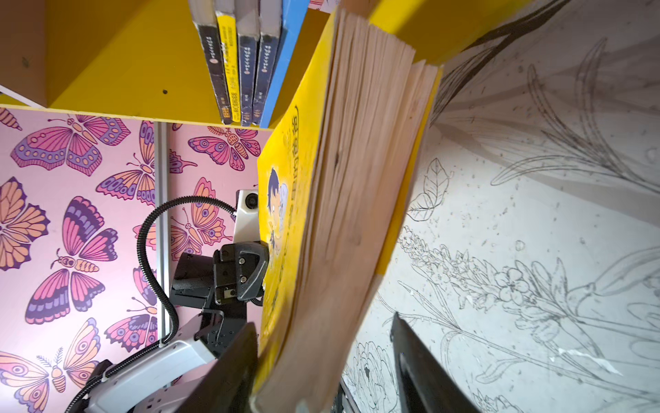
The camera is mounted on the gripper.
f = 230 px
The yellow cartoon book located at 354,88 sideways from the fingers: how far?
Right by 1.0 centimetres
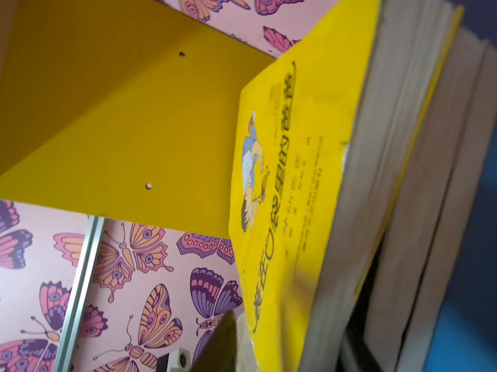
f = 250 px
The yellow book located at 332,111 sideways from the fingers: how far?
Right by 1.5 centimetres
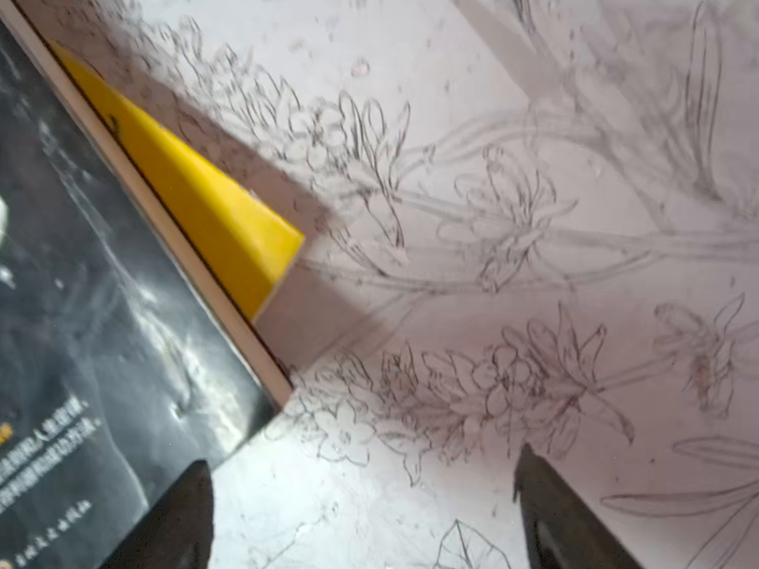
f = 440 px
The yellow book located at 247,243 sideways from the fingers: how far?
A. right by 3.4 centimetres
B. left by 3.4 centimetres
B
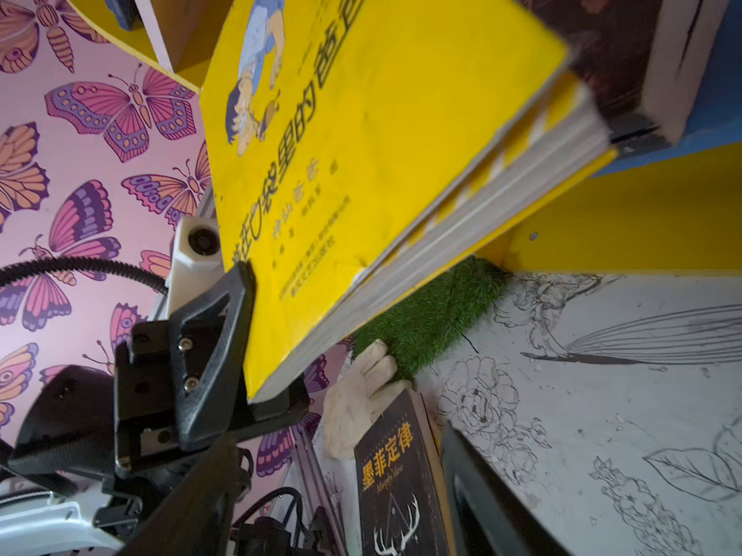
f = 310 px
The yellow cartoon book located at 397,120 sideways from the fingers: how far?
Right by 1.5 centimetres
